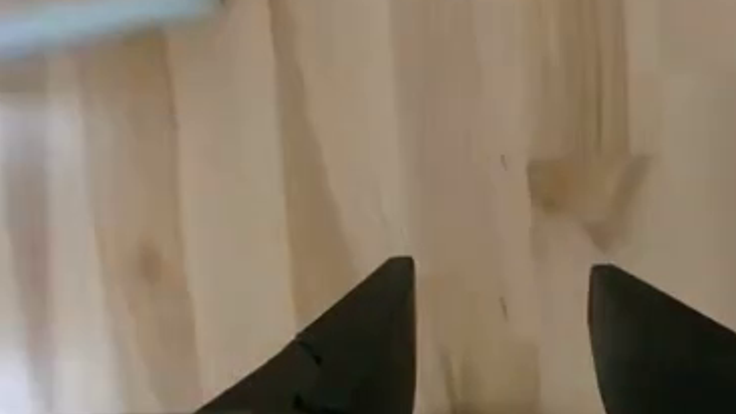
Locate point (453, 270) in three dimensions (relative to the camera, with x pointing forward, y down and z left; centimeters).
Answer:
(23.1, 2.2, -3.1)

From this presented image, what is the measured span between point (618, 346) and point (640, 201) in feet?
0.431

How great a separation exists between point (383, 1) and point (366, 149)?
5.3 cm

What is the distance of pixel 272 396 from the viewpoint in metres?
0.065

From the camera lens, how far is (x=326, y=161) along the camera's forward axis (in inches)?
9.59

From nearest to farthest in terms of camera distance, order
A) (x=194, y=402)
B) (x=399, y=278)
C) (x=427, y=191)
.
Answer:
1. (x=399, y=278)
2. (x=427, y=191)
3. (x=194, y=402)

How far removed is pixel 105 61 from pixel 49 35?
0.029m

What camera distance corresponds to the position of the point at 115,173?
0.277 metres

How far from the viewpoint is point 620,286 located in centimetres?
9.2

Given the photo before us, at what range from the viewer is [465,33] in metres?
0.220

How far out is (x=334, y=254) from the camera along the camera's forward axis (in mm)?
247

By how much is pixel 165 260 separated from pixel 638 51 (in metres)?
0.196

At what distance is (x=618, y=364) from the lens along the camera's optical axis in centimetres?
8.8

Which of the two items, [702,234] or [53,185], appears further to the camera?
[53,185]

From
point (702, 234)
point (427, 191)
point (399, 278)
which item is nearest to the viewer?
point (399, 278)

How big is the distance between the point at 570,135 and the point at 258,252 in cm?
12.5

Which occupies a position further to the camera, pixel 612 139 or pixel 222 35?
pixel 222 35

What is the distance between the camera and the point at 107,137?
277 millimetres

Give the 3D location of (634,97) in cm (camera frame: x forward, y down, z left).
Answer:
(20.2, -3.6, -8.7)

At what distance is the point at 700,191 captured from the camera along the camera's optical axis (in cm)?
19.8

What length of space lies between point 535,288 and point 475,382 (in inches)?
1.63

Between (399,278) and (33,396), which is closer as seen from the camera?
(399,278)

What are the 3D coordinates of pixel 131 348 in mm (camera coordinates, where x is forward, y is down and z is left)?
(284, 58, 96)
